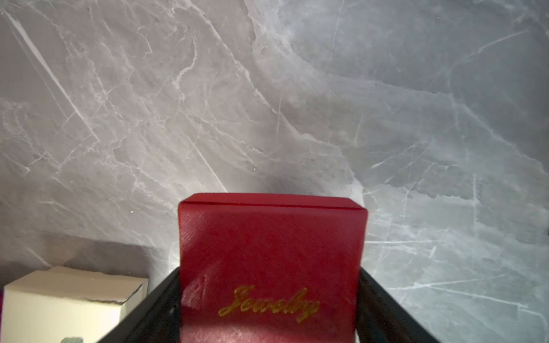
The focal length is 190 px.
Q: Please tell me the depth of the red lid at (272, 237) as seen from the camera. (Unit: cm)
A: 8.4
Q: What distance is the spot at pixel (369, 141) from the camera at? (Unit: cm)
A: 16.5
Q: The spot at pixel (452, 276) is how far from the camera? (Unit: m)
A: 0.167
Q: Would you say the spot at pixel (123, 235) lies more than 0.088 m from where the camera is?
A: yes
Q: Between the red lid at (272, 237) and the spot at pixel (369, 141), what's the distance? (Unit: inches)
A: 5.0
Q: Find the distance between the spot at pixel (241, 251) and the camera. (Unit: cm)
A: 8.5
